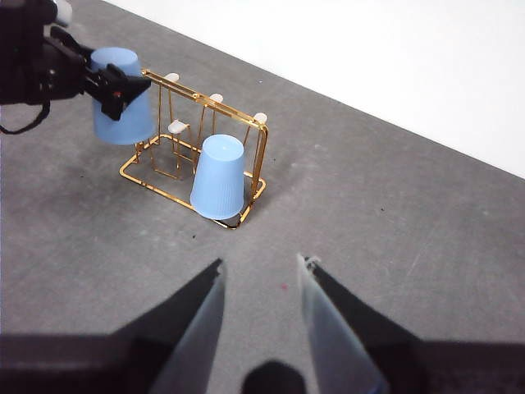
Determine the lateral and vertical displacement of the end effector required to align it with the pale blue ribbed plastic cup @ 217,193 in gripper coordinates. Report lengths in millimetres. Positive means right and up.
(-71, -110)
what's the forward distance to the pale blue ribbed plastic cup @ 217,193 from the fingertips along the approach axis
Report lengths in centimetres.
37.5
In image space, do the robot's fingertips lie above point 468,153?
no
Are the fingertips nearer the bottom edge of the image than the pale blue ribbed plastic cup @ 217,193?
yes
